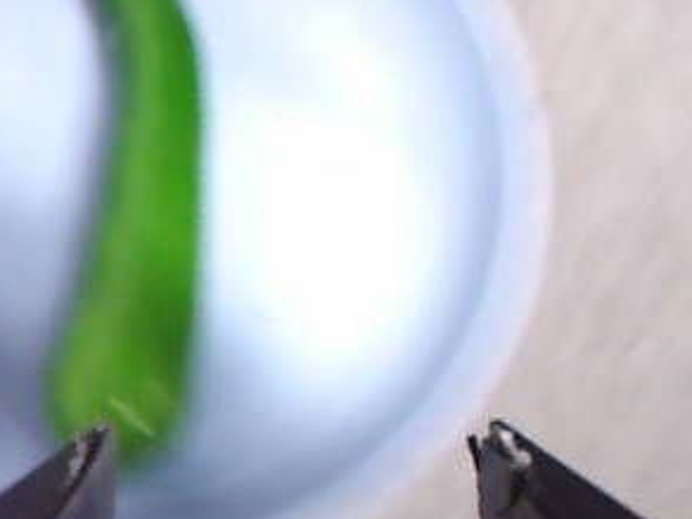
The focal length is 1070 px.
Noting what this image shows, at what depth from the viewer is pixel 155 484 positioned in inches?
12.51

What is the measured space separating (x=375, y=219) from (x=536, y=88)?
84 mm

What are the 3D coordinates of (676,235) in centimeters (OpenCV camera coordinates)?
(11.6, -0.8, 38.4)

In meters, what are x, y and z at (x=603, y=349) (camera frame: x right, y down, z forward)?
(0.086, 0.030, 0.365)

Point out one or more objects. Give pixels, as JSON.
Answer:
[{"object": "pepper", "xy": [136, 171]}]

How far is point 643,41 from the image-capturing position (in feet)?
1.339

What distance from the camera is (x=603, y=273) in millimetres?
374

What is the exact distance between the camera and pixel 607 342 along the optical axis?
366 mm

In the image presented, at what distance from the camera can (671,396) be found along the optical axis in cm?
36.4

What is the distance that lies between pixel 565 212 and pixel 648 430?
0.078 m

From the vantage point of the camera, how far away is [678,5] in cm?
41.6

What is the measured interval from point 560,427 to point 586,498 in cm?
25.1

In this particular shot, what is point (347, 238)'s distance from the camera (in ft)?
1.154

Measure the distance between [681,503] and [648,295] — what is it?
0.070m

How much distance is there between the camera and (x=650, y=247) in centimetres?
38.1
